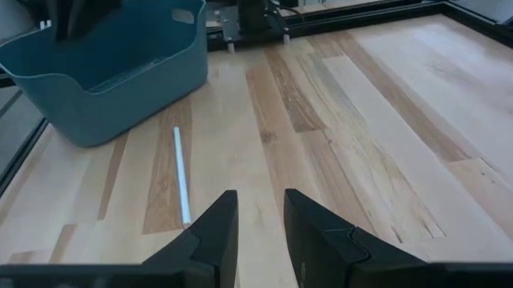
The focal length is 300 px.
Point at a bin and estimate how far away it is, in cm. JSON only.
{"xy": [110, 54], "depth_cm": 52.5}
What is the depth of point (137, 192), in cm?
33.7
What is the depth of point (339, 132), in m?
0.368
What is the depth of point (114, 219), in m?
0.312
